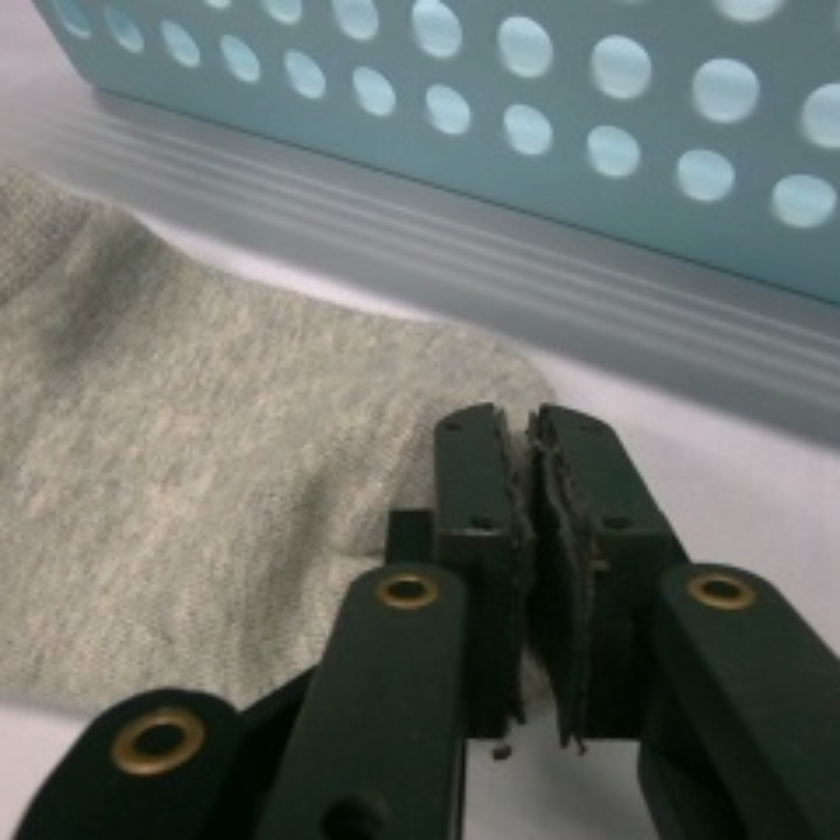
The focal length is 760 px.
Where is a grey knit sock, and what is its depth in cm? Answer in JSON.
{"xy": [71, 446], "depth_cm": 11.7}
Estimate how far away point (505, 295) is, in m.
0.138
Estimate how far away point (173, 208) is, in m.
0.159
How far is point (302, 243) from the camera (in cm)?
15.0
